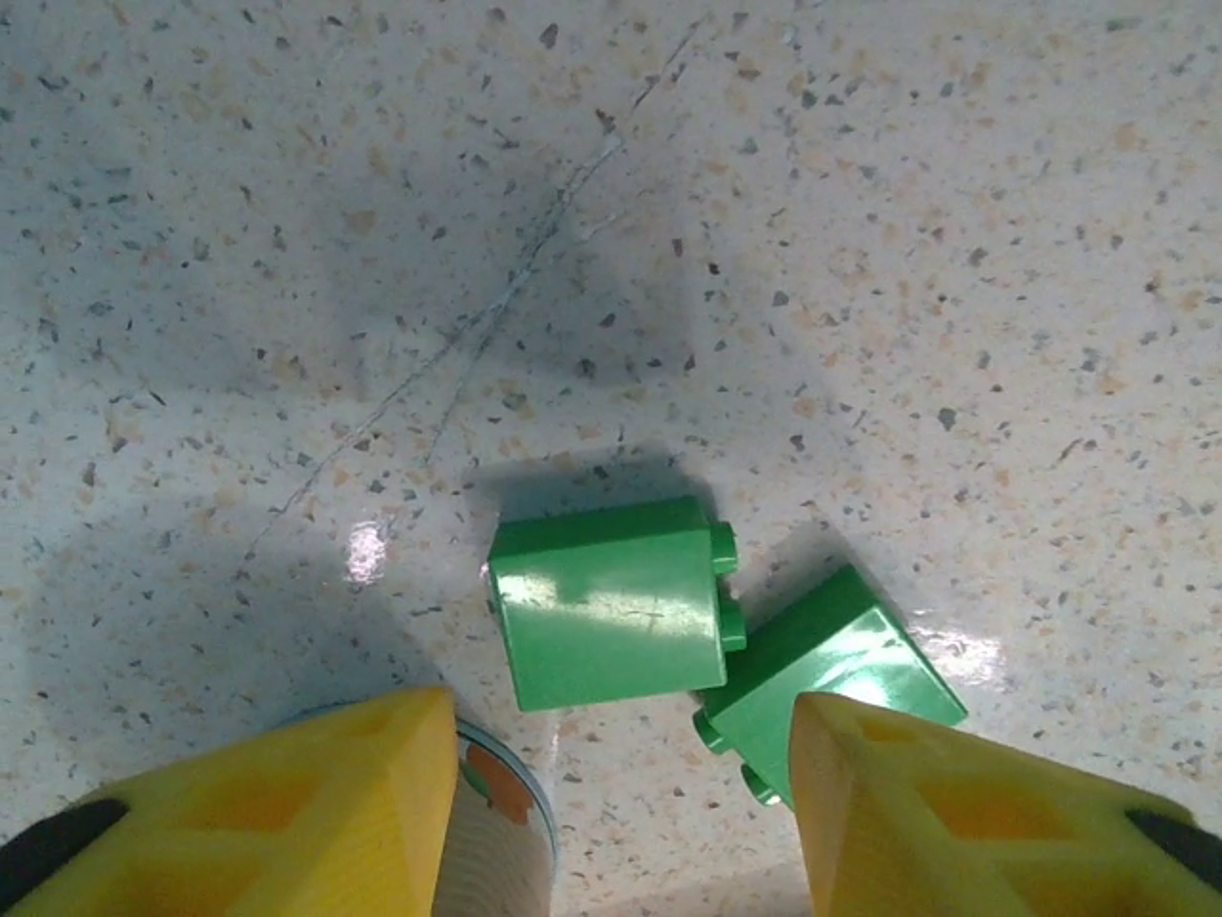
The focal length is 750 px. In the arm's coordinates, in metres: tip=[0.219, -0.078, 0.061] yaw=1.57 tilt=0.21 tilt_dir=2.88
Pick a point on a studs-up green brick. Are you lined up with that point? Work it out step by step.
Studs-up green brick: pixel (613, 606)
Spot straight below the gripper: (610, 600)
Error right in the image ≈ 0.001 m
Error up in the image ≈ -0.001 m
Image right, in the arm's axes = (cos(yaw), sin(yaw)) = (cos(1.57), sin(1.57)) = (0.001, 1.000)
Image up, in the arm's axes = (-sin(yaw), cos(yaw)) = (-1.000, 0.001)
Move = error right × image right + error up × image up = 0.001 × (0.001, 1.000) + (-0.001) × (-1.000, 0.001) = (0.001, 0.001) m
Goal = tip + move = (0.219, -0.078) + (0.001, 0.001) = (0.220, -0.077) m
Length of the move = √(0.001² + 0.001²) = 0.001 m
Lined up (within 0.02 m)? 0.001 < 0.02, so yes
